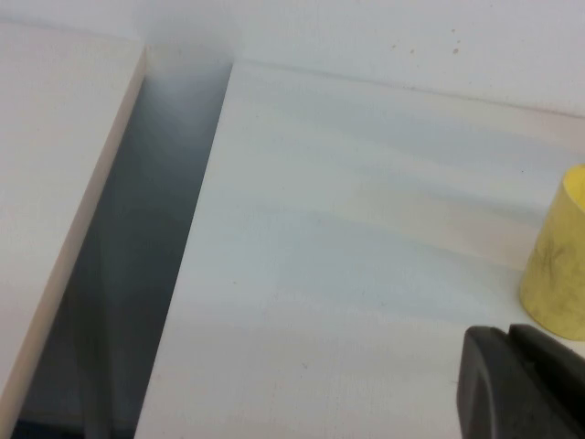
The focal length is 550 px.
Can you tell me whether the spot at pixel 474,159 or the spot at pixel 356,337 is closer to the camera? Answer in JSON.
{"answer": "spot at pixel 356,337"}

Give me the direct distance from the spot at pixel 297,89 to the spot at pixel 284,134. (in centimeters) Answer in JSON.
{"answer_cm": 9.8}

Which has the lower depth value, the spot at pixel 284,134 or the spot at pixel 228,57? Answer in JSON.
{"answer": "spot at pixel 284,134"}

Guess how far the spot at pixel 112,230 is from the lens. (in centimeters) Answer in JSON.
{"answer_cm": 77.8}

What's the depth of the spot at pixel 297,89 in this frame? (in centimeters) Answer in JSON.
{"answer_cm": 57.6}

Depth estimate for the spot at pixel 536,211, please. (in centimeters) Answer in JSON.
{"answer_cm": 45.7}

